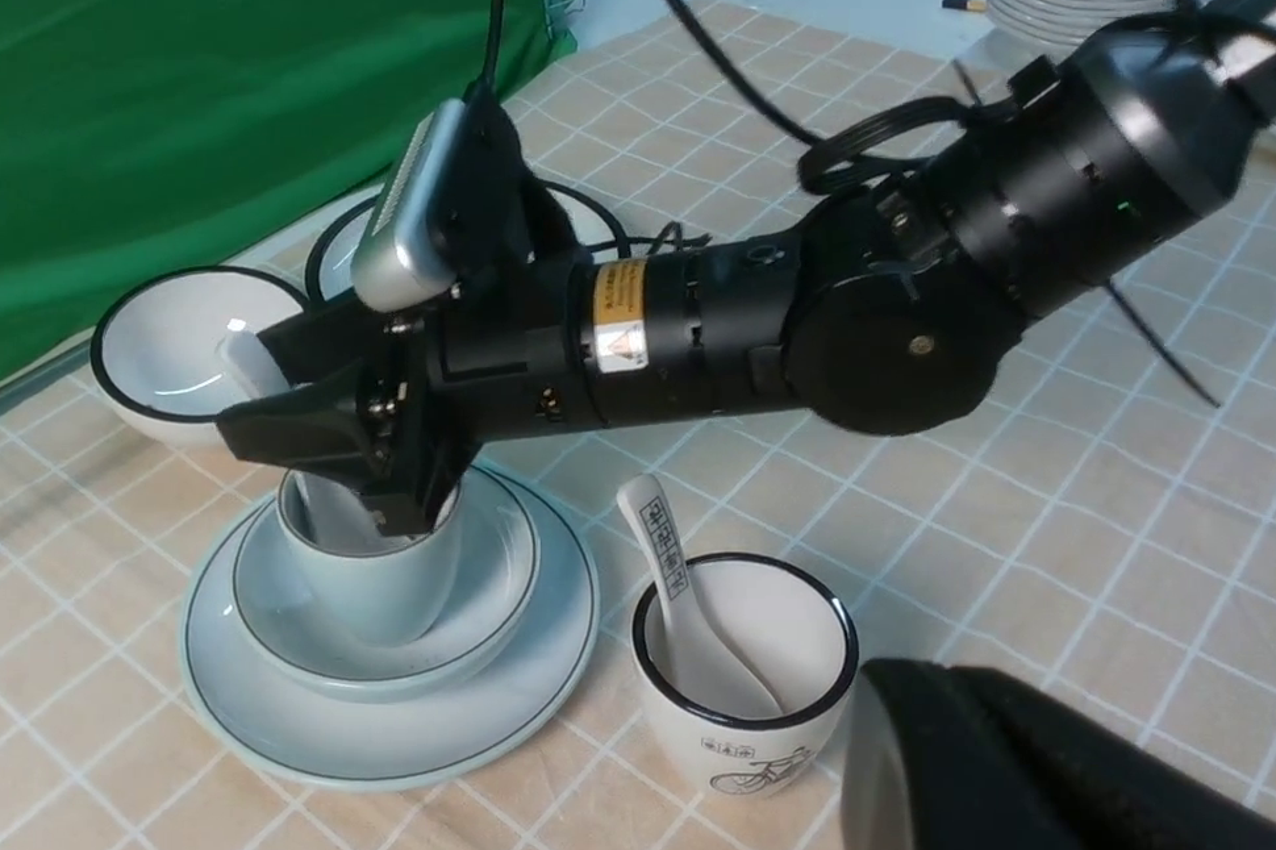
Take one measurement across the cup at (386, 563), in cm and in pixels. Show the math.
Physical size ≈ 6.7 cm
Opposite edges: (291, 555), (457, 570)
Size in the image = √((457 − 291)² + (570 − 555)²) = 167 px
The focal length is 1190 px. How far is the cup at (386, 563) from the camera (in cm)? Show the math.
Depth = focal length × physical size ÷ size in the image = 1190 × 6.7 ÷ 167 = 47.7 cm
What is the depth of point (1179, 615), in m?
0.505
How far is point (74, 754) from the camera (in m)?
0.485
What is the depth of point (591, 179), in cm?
78.4
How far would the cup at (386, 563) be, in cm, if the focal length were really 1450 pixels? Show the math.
Depth = focal length × physical size ÷ size in the image = 1450 × 6.7 ÷ 167 = 58.2 cm
